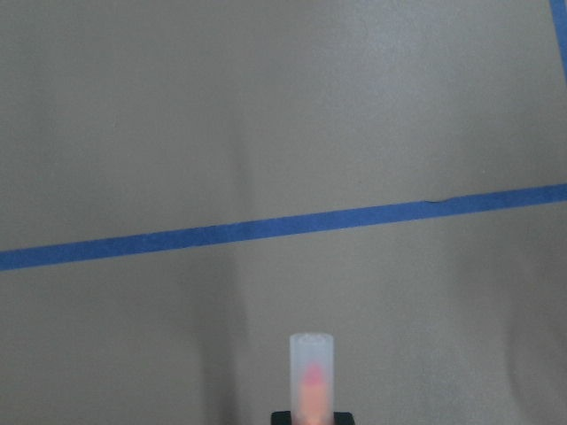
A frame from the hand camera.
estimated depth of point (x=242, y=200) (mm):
226
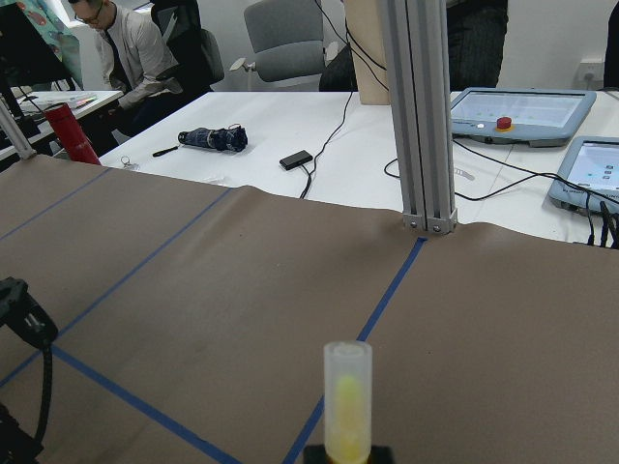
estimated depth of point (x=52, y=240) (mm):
852
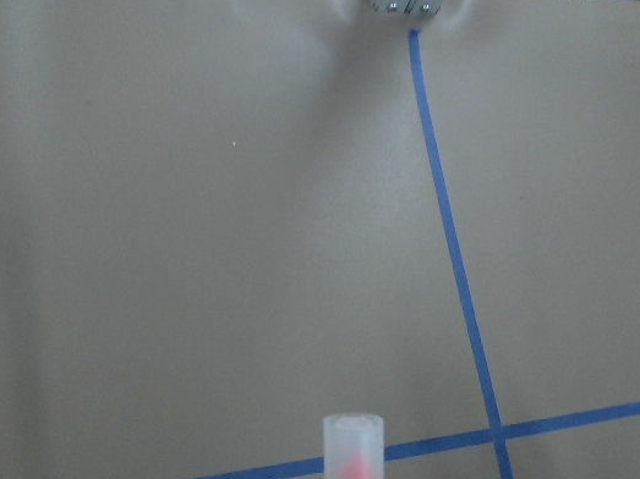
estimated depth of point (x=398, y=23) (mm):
524
